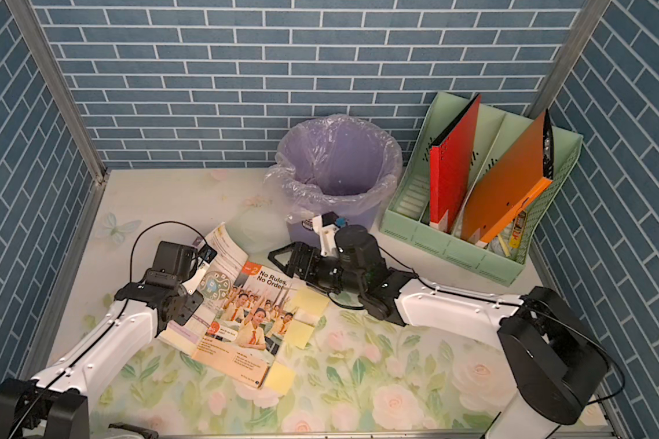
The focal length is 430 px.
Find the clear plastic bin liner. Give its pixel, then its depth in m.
(327, 164), 1.023 m
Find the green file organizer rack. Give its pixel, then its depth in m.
(474, 185), 1.144 m
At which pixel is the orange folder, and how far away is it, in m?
(523, 169), 0.795 m
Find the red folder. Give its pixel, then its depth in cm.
(452, 158), 90.8 cm
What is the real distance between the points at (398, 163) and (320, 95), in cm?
31.3
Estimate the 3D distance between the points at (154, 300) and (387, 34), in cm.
74.7
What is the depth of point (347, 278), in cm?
73.8
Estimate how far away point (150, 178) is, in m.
1.224
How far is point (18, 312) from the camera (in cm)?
90.1
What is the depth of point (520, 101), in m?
1.094
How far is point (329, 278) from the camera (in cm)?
75.7
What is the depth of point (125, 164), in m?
1.254
